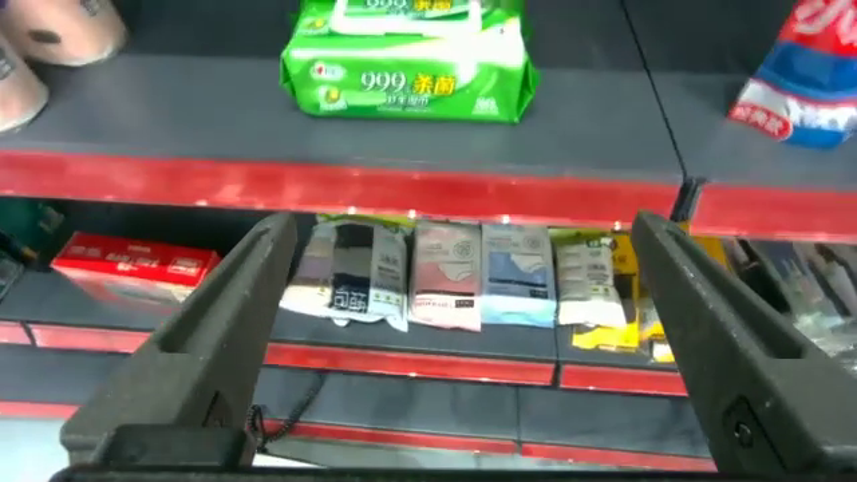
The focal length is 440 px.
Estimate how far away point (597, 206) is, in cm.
34.3
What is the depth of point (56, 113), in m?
0.392
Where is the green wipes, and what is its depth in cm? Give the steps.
Location: (407, 60)
Edges: (281, 61), (530, 61)
Size in pixels = 530 - 281 = 249 px
Physical size: about 18.8 cm
Distance from the camera = focal length * physical size / size in pixels = 440 * 18.8 / 249 = 33.2 cm
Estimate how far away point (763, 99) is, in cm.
35.0
